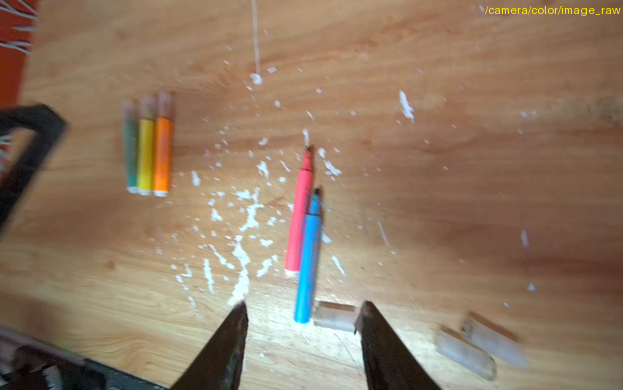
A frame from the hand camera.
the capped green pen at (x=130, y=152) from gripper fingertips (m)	0.34
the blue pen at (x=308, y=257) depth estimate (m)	0.21
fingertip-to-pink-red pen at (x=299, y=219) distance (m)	0.12
